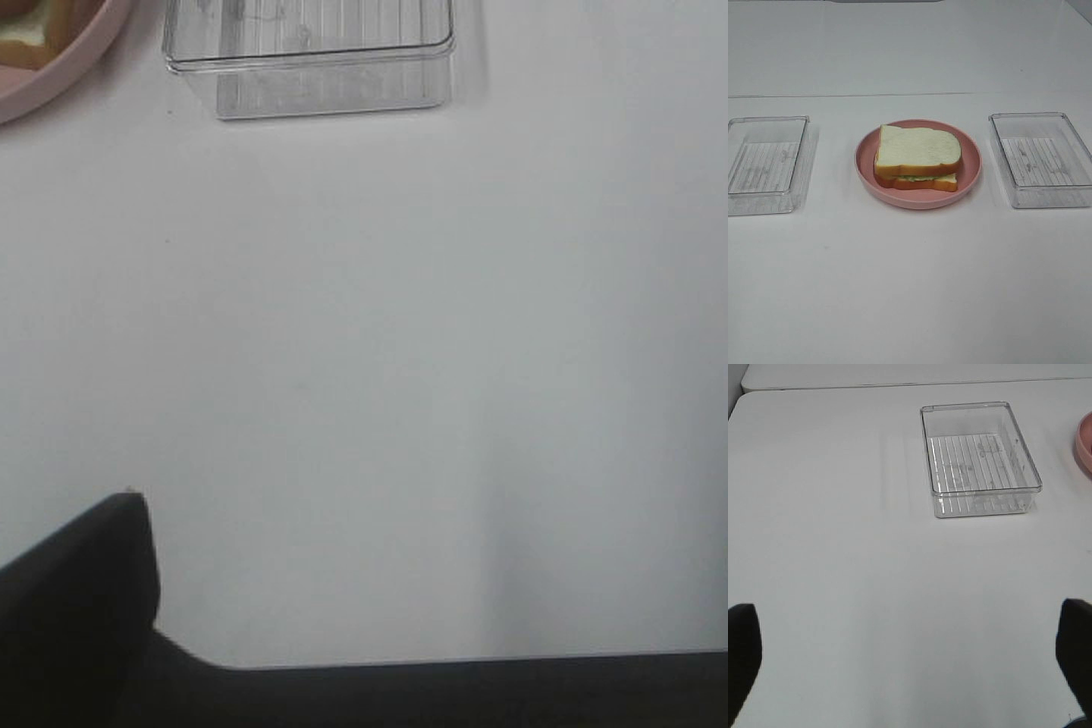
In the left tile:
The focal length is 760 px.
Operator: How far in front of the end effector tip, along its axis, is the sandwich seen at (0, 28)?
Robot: 31.6 cm ahead.
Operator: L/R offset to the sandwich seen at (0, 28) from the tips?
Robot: Something like 20.9 cm to the left.
